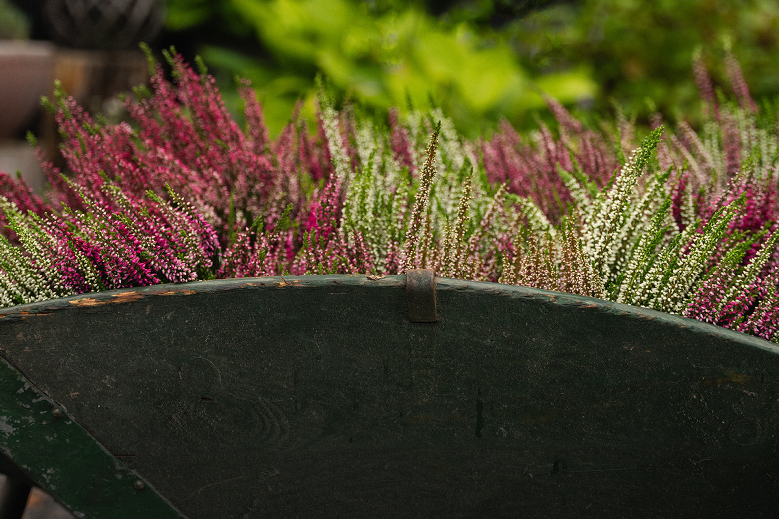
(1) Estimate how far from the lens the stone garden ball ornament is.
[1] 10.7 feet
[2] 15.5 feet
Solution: [1]
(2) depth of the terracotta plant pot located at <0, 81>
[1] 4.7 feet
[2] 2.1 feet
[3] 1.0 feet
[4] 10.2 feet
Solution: [4]
